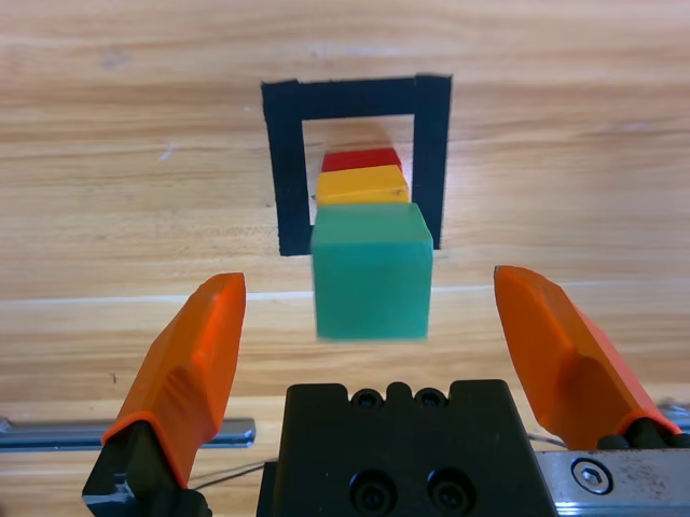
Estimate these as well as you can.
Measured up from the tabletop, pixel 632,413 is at 18.7 centimetres.
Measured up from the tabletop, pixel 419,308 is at 12.0 centimetres.
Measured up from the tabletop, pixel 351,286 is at 12.0 centimetres.
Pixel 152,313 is 0.0 centimetres above the tabletop.
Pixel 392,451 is 20.0 centimetres above the tabletop.
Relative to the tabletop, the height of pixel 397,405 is 19.0 centimetres.
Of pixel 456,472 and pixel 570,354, pixel 570,354 is lower.
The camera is 24.7 centimetres above the tabletop.
